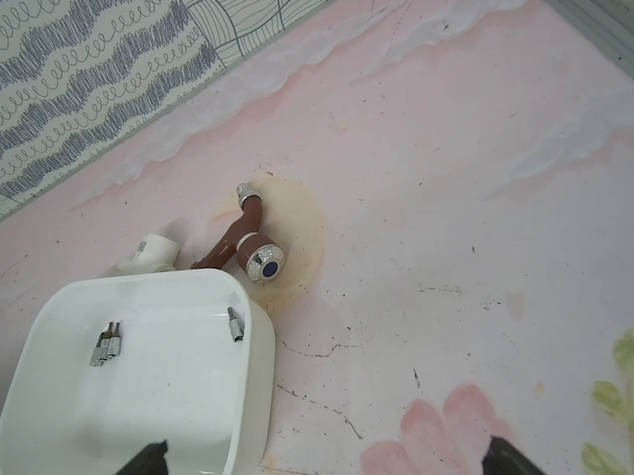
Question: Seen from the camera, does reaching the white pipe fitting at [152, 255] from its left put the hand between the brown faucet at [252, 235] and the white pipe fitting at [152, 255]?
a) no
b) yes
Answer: a

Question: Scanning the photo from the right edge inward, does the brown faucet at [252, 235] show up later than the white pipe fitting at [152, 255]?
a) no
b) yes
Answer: a

